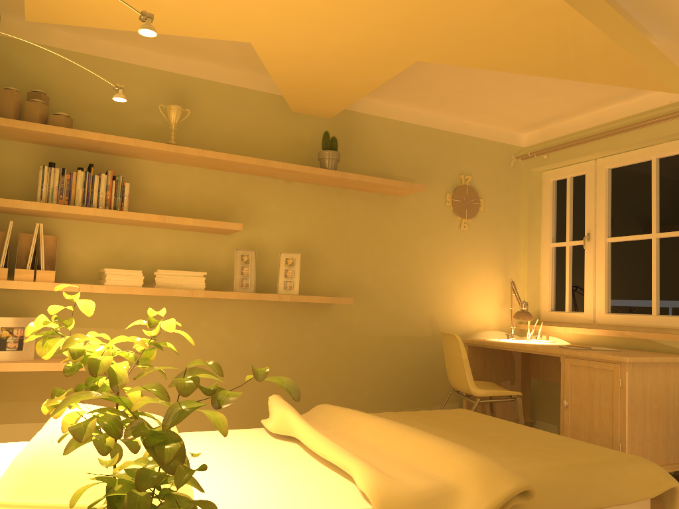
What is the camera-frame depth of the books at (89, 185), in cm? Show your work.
Edges: (89, 163), (88, 207)
True size parallel to the image plane ≈ 23.6 cm
Size in the image = √((89 - 88)² + (207 - 163)²) = 44 px
Focal length ≈ 590 px
Depth = focal length × true size / size in the image = 590 × 23.6 / 44 = 316.5 cm
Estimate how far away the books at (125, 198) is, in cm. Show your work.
Edges: (127, 182), (124, 211)
True size parallel to the image plane ≈ 15.9 cm
Size in the image = √((127 - 124)² + (211 - 182)²) = 29 px
Depth = focal length × true size / size in the image = 590 × 15.9 / 29 = 323.5 cm
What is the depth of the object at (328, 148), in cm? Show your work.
Edges: (334, 136), (326, 168)
True size parallel to the image plane ≈ 22.0 cm
Size in the image = √((334 - 326)² + (168 - 136)²) = 33 px
Depth = focal length × true size / size in the image = 590 × 22.0 / 33 = 393.3 cm
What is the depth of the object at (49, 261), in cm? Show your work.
Edges: (47, 235), (45, 282)
True size parallel to the image plane ≈ 24.8 cm
Size in the image = √((47 - 45)² + (282 - 235)²) = 47 px
Depth = focal length × true size / size in the image = 590 × 24.8 / 47 = 311.3 cm
